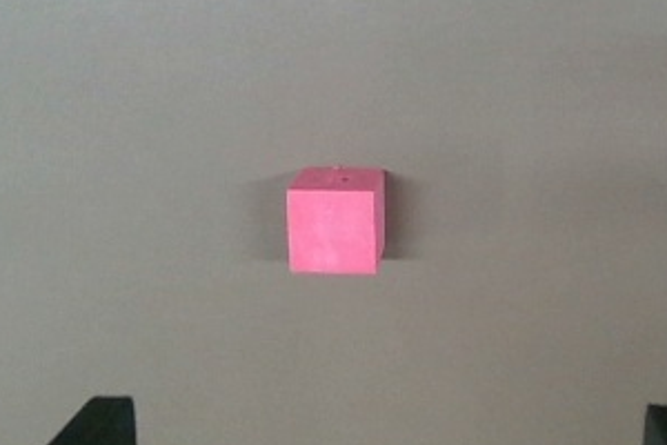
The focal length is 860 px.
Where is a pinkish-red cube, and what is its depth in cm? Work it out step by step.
Position in the image: (334, 221)
Endpoints: (335, 167), (335, 274)
Apparent size = 274 - 167 = 107 px
Real size: about 7.5 cm
Distance = focal length * real size / apparent size = 860 * 7.5 / 107 = 60.3 cm
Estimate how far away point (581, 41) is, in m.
0.61
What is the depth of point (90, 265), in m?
0.65
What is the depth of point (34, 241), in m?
0.65
